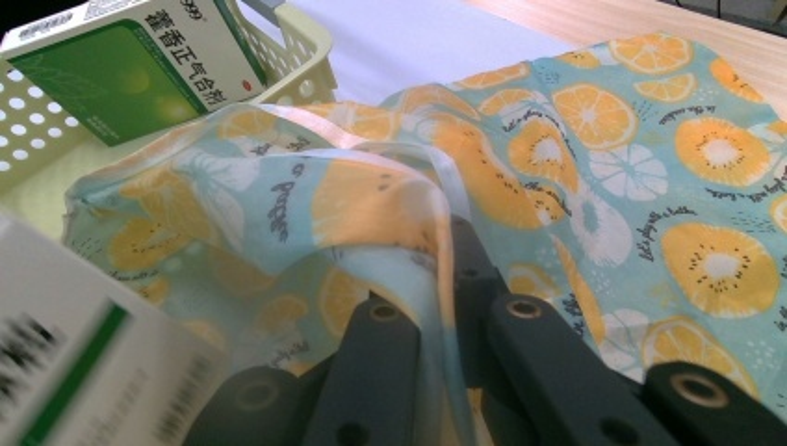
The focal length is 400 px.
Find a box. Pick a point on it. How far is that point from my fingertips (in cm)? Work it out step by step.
Where the fingertips would meet: at (424, 253), depth ≈ 11.2 cm
Box: at (140, 62), depth ≈ 27.9 cm
Forward = object depth − fingertip depth = 27.9 − 11.2 = 16.7 cm
Right of the fingertips ≈ -18.5 cm
Down from the fingertips ≈ -12.1 cm
Distance = √(forward² + right² + down²) = √(16.7² + (-18.5)² + (-12.1)²) = 27.7 cm
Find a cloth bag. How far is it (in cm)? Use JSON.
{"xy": [602, 153], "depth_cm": 23.1}
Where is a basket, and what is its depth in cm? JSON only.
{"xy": [51, 149], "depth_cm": 32.5}
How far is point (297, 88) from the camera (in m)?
0.209
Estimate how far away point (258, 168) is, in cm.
12.2
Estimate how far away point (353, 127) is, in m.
0.166
